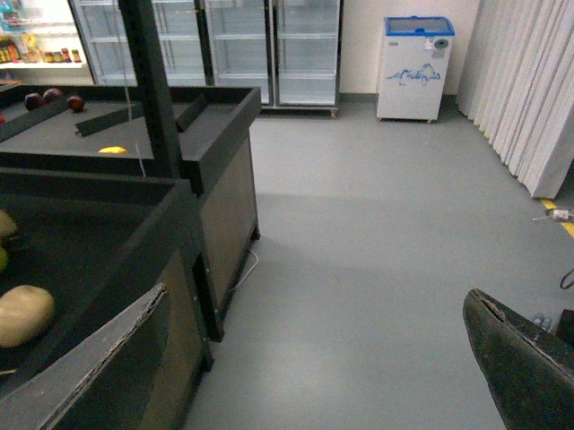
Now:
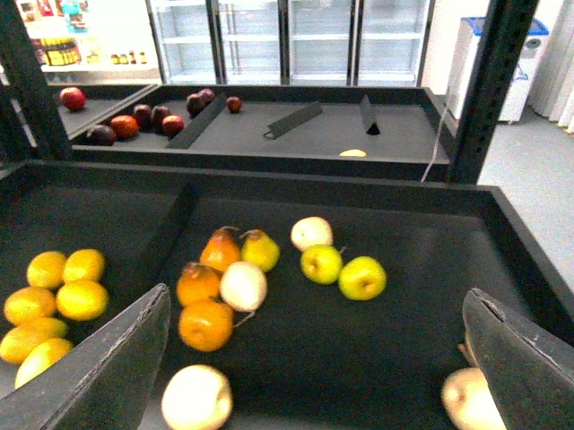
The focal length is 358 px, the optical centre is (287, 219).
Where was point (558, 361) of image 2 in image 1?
on the gripper
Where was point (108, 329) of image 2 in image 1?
on the gripper
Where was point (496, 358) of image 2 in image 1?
on the gripper
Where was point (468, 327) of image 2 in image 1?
on the gripper
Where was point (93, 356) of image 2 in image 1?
on the gripper
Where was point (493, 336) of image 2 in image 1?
on the gripper
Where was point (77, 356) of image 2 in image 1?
on the gripper
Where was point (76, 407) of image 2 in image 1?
on the gripper
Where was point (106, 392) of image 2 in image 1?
on the gripper
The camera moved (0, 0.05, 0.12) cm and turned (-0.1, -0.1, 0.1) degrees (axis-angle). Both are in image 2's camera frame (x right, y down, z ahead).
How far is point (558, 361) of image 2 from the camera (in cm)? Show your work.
Same point in image 1: it moves with the camera, so can't triangulate
Depth ≈ 7.0 cm
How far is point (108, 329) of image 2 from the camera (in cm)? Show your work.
Same point in image 1: it moves with the camera, so can't triangulate
Depth ≈ 7.8 cm
